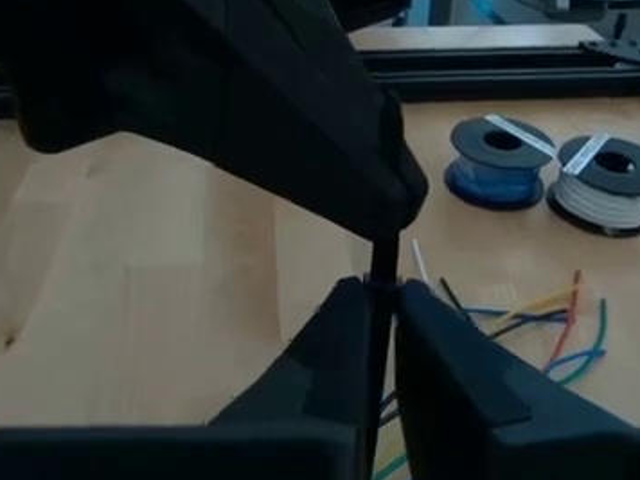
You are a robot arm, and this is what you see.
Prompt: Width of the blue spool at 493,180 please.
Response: about 5 cm

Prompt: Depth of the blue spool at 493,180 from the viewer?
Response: about 37 cm

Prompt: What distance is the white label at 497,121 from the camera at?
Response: about 40 cm

